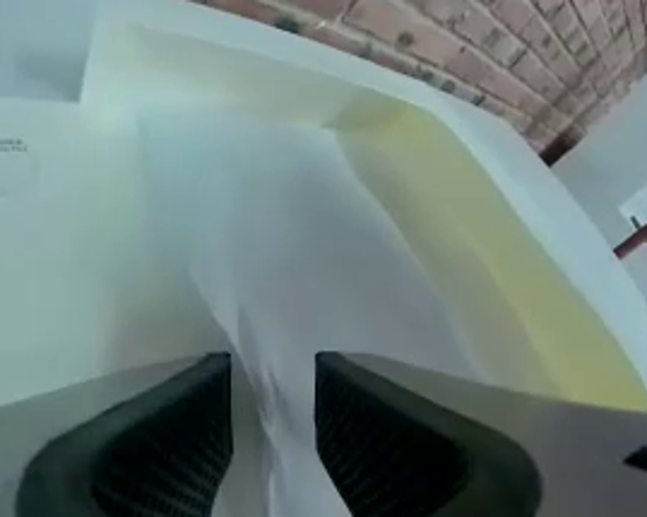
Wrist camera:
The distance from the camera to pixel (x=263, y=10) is 30.6 cm.
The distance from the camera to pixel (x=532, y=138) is 98.6 cm.
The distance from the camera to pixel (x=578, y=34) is 61.0 cm.
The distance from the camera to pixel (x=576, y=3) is 51.2 cm.
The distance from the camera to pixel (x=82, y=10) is 17.0 cm.
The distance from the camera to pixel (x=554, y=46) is 60.7 cm.
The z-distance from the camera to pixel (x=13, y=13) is 13.4 cm.
